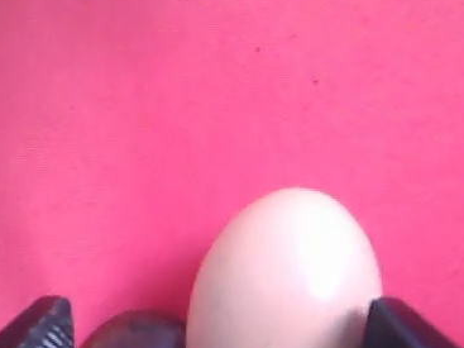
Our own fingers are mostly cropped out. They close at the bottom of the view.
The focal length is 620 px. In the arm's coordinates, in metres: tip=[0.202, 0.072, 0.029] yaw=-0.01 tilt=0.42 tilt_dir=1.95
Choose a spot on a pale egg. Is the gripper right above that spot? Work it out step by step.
Pale egg: at (287, 282)
Spot straight below the gripper: (224, 343)
Error right in the picture: about 0.012 m
Error up in the picture: about 0.012 m
Picture right, in the arm's axes = (cos(yaw), sin(yaw)) = (cos(-0.01), sin(-0.01)) = (1.000, -0.010)
Picture up, in the arm's axes = (-sin(yaw), cos(yaw)) = (0.010, 1.000)
Move = error right * picture right + error up * picture up = 0.012 * (1.000, -0.010) + 0.012 * (0.010, 1.000) = (0.012, 0.012) m
Goal = tip + move = (0.202, 0.072) + (0.012, 0.012) = (0.214, 0.084) m
Distance to move = sqrt(0.012^2 + 0.012^2) = 0.017 m
Lined up (within 0.02 m)? 0.017 < 0.02, so yes
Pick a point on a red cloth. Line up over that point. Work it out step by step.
Red cloth: at (65, 76)
Spot straight below the gripper: (224, 343)
Error right in the picture: about -0.051 m
Error up in the picture: about 0.059 m
Picture right, in the arm's axes = (cos(yaw), sin(yaw)) = (cos(-0.01), sin(-0.01)) = (1.000, -0.010)
Picture up, in the arm's axes = (-sin(yaw), cos(yaw)) = (0.010, 1.000)
Move = error right * picture right + error up * picture up = -0.051 * (1.000, -0.010) + 0.059 * (0.010, 1.000) = (-0.050, 0.060) m
Goal = tip + move = (0.202, 0.072) + (-0.050, 0.060) = (0.152, 0.132) m
Distance to move = sqrt((-0.050)^2 + 0.060^2) = 0.078 m
Lined up before moving (within 0.02 m)? 0.078 >= 0.02, so no
